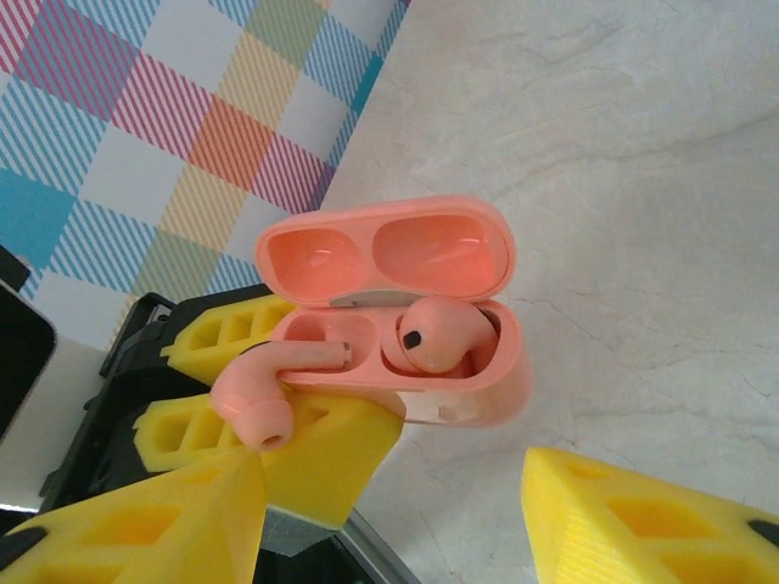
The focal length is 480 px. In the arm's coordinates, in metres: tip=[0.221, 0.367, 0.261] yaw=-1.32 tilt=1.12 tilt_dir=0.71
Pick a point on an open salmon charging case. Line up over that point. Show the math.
Open salmon charging case: pixel (493, 371)
Going straight down, the gripper lands at: (711, 513)
Error right in the picture ≈ 0.023 m (measured in the arm's xy plane; from this camera angle, the point appears left of the landing spot)
Error up in the picture ≈ 0.016 m
Picture right, in the arm's axes = (cos(yaw), sin(yaw)) = (cos(-1.32), sin(-1.32)) = (0.248, -0.969)
Picture up, in the arm's axes = (-sin(yaw), cos(yaw)) = (0.969, 0.248)
Move = error right · picture right + error up · picture up = 0.023 · (0.248, -0.969) + 0.016 · (0.969, 0.248) = (0.021, -0.018) m
New position = tip + move = (0.221, 0.367) + (0.021, -0.018) = (0.242, 0.349) m
Distance to move = √(0.021² + (-0.018)²) = 0.028 m
Lined up before moving (within 0.02 m)? 0.028 ≥ 0.02, so no
